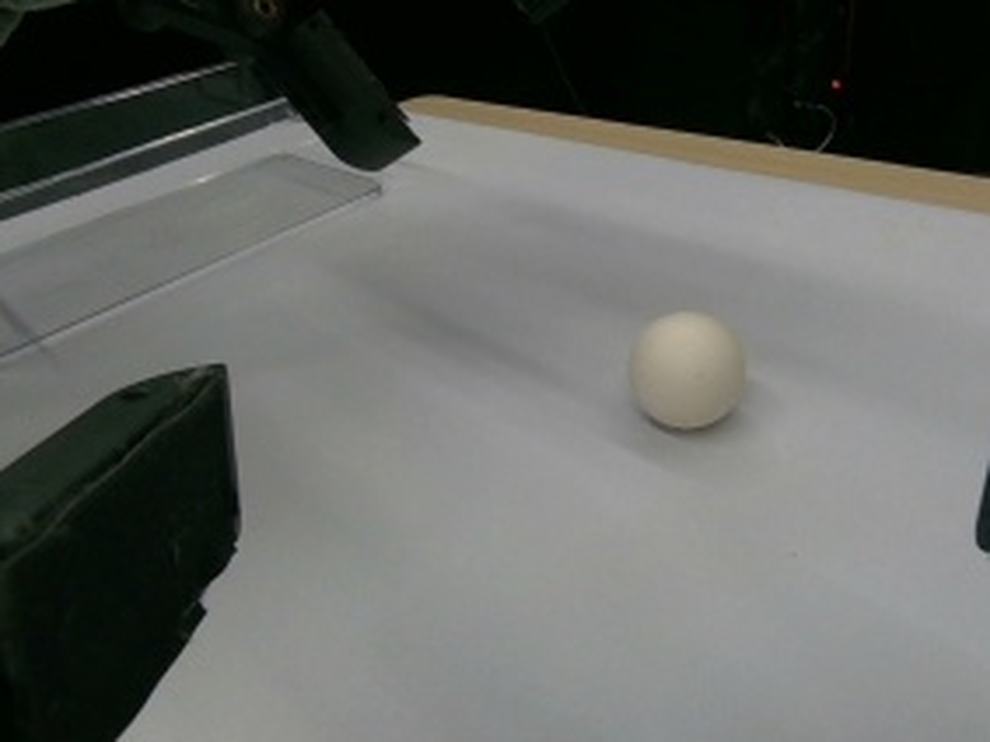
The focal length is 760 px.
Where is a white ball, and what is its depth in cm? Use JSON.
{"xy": [687, 365], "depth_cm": 24.7}
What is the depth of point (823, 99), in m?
1.673
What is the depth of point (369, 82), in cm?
19.5
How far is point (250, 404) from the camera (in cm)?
32.2
